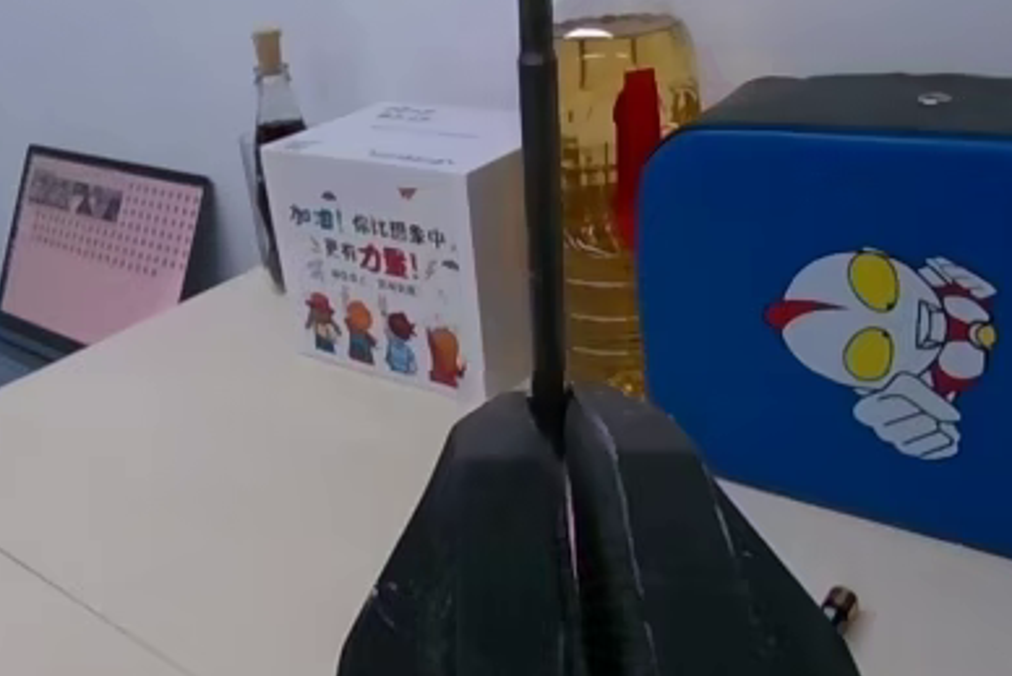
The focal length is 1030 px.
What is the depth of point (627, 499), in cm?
7.4
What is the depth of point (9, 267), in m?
1.18
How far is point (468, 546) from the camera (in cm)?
7.0
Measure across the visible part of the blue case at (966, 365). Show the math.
Physical size ~ 19.9 cm
Endpoints: (962, 541), (973, 79)
Apparent size = sqrt((973 - 962)**2 + (541 - 79)**2) = 462 px
